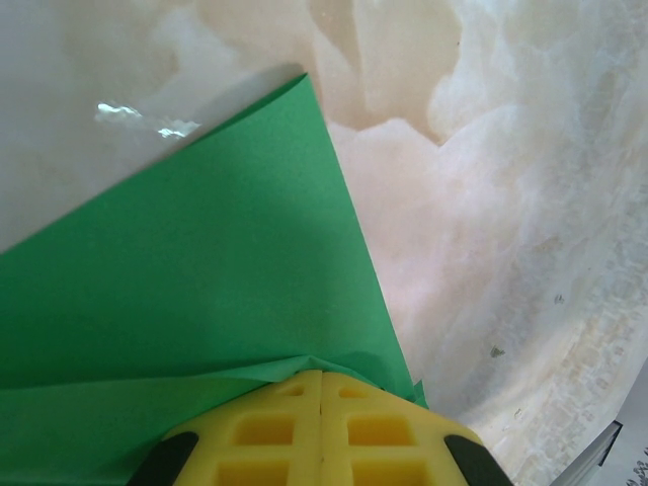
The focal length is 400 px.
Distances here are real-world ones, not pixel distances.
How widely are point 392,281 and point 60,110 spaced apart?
7.5 centimetres

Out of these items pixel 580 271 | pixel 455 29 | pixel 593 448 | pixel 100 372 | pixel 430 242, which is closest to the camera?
pixel 100 372

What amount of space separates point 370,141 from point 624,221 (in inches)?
7.95

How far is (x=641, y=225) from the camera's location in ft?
0.77

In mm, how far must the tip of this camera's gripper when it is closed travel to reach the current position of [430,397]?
60

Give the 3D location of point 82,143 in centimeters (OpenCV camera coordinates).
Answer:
(-2.9, -1.3, 4.8)

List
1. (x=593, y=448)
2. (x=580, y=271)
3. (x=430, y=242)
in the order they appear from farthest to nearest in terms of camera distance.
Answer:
(x=593, y=448)
(x=580, y=271)
(x=430, y=242)

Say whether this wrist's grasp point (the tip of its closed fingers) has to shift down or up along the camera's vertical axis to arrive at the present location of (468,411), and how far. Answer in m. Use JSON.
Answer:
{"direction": "down", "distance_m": 0.035}

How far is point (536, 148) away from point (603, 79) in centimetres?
4.2

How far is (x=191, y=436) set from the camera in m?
0.06

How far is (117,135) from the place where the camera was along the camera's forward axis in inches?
1.97

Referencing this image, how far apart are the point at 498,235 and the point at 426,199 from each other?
0.04m

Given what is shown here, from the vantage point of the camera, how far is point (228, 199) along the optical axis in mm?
62

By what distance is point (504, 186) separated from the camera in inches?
4.57

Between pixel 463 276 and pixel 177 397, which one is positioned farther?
pixel 463 276

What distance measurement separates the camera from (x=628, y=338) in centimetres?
35.8

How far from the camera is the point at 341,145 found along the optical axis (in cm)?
7.3

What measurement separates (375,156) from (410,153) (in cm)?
1.1

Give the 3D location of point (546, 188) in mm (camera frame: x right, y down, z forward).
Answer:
(78, -20, 135)

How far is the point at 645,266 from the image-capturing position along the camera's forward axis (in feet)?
0.95

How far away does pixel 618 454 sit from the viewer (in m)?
0.61

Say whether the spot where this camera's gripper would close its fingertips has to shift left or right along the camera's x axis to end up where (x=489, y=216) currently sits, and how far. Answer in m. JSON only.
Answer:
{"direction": "right", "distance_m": 0.050}

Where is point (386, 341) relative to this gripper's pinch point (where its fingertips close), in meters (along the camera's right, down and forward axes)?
(0.017, -0.010, 0.008)

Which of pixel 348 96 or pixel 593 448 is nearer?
pixel 348 96

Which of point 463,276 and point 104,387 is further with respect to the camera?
point 463,276

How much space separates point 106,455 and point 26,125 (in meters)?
0.05

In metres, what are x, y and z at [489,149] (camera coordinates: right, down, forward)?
(0.045, -0.026, 0.104)
